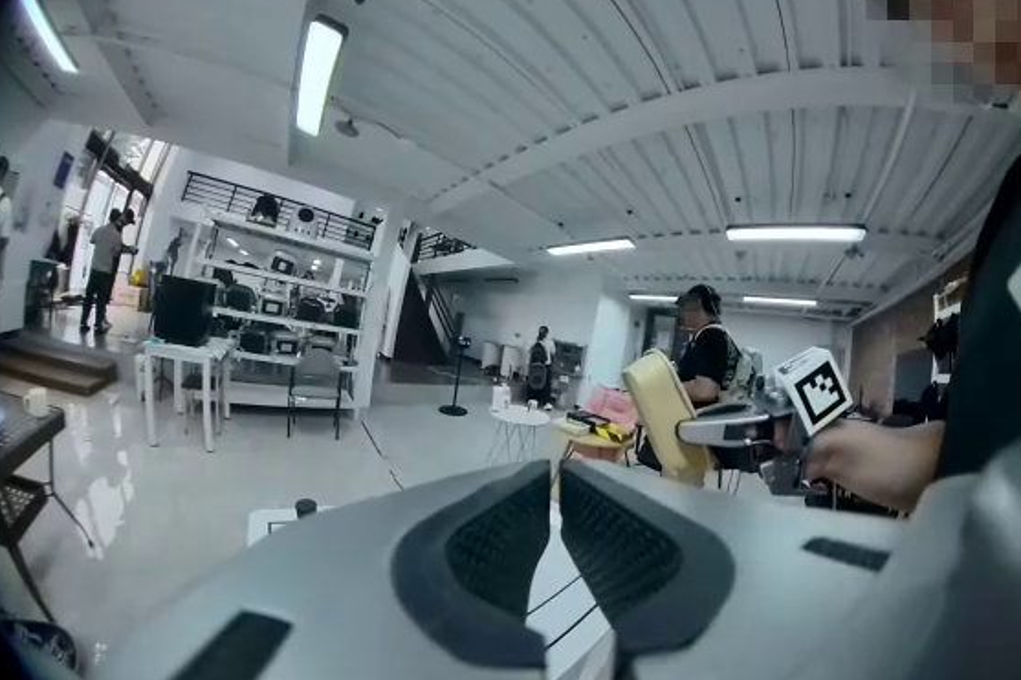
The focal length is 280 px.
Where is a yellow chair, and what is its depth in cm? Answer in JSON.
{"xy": [657, 405], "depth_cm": 31.7}
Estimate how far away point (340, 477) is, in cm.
164.0
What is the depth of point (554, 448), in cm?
310.2
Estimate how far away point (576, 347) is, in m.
4.830
